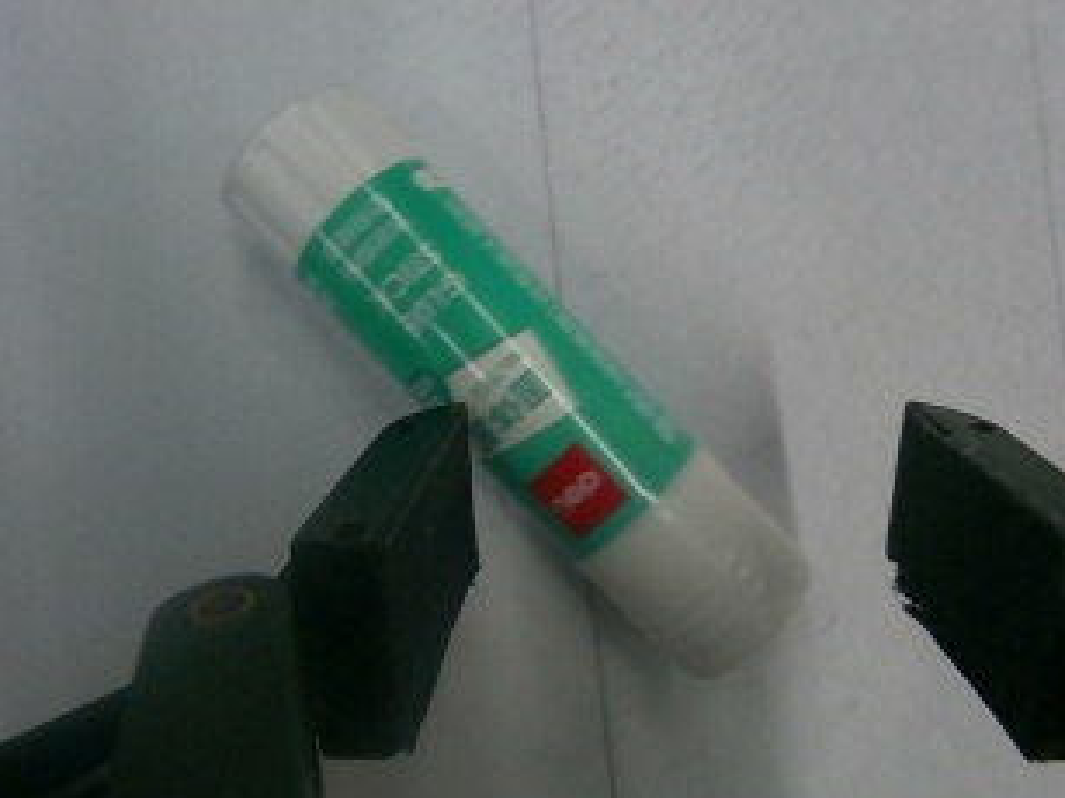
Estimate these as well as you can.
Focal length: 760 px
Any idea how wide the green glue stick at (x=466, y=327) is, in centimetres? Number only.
2

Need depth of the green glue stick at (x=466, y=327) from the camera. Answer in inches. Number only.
4

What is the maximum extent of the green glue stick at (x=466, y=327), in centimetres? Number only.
10

